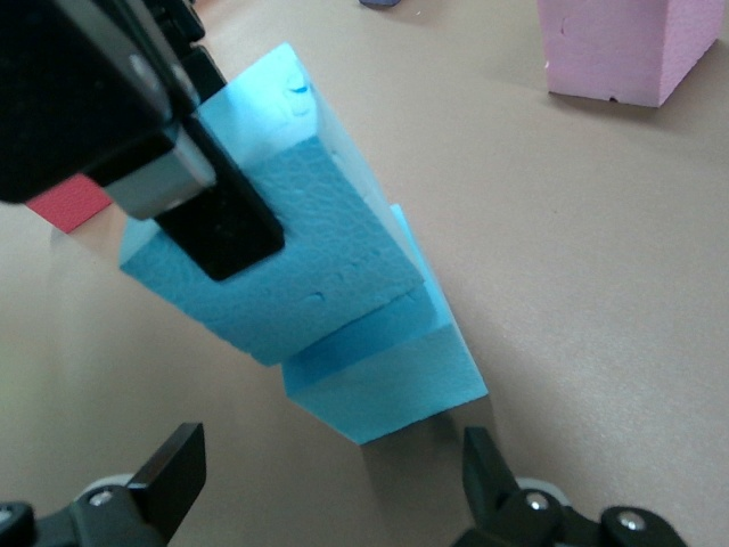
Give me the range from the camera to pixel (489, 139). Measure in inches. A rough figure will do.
It's about 11 inches away.
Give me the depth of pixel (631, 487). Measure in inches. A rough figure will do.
6 inches from the camera.
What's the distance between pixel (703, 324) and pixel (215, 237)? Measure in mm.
~175 millimeters
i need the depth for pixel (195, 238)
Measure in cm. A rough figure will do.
It's roughly 10 centimeters from the lens.
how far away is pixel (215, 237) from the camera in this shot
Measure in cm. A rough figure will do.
Depth: 10 centimeters.
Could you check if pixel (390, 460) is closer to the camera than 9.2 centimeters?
No.
